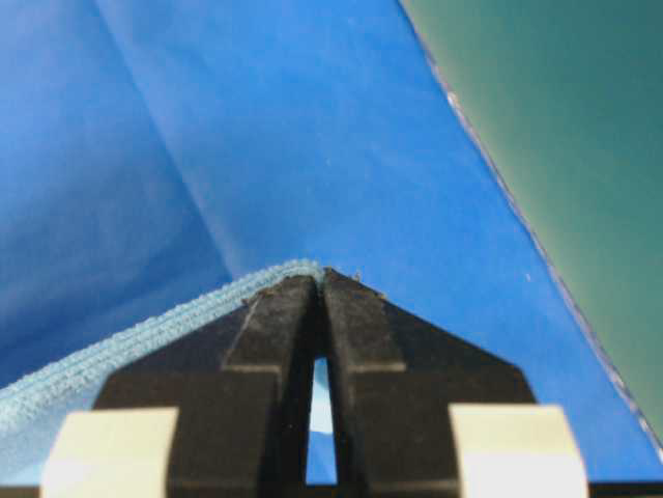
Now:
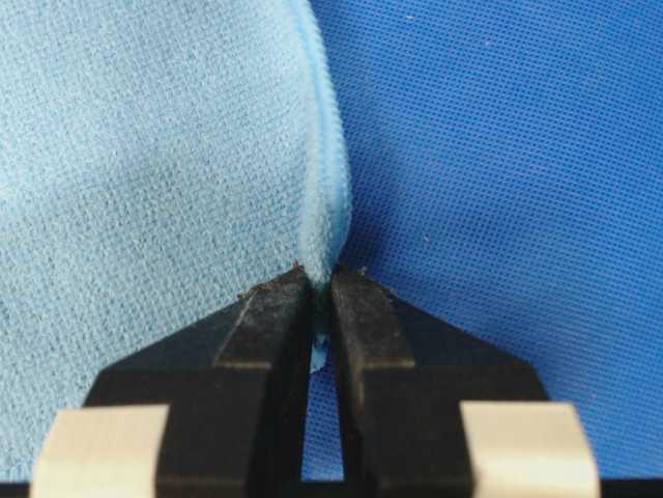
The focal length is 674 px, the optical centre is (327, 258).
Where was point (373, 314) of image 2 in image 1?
on the gripper
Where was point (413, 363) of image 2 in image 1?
on the gripper
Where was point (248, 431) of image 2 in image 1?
on the gripper
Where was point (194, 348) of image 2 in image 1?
on the gripper
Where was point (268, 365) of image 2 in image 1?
on the gripper
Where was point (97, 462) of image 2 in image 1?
on the gripper
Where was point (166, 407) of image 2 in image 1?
on the gripper
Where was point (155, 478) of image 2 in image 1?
on the gripper
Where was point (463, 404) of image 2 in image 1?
on the gripper
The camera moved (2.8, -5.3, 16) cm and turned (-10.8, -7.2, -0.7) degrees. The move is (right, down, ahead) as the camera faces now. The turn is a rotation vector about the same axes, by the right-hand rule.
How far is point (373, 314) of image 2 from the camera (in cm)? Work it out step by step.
Same point in image 1: it moves with the camera, so can't triangulate
Depth by eye ≈ 11.6 cm
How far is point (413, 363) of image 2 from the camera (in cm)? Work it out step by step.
Same point in image 1: it moves with the camera, so can't triangulate
Depth by eye ≈ 9.2 cm
